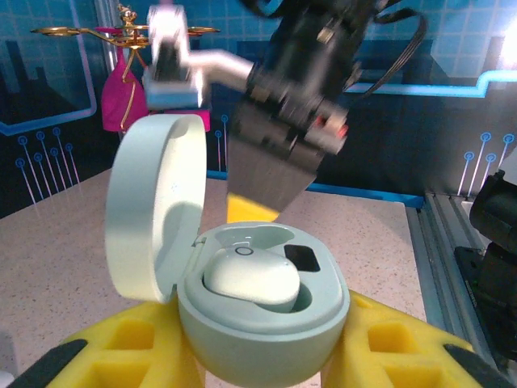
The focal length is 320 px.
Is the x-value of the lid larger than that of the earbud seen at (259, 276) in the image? no
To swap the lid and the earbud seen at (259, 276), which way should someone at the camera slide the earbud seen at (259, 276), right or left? left
